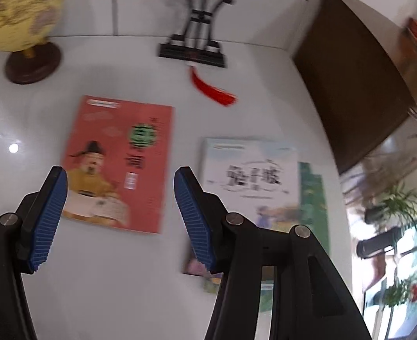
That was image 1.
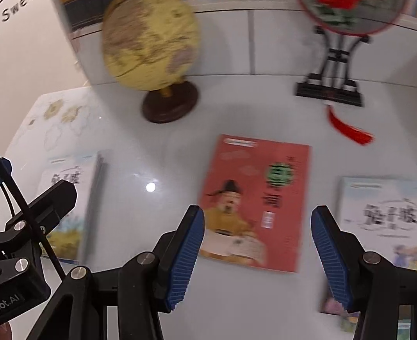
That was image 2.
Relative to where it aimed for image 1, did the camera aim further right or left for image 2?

left

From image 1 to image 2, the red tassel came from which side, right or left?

left

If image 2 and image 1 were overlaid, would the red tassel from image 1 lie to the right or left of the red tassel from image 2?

left

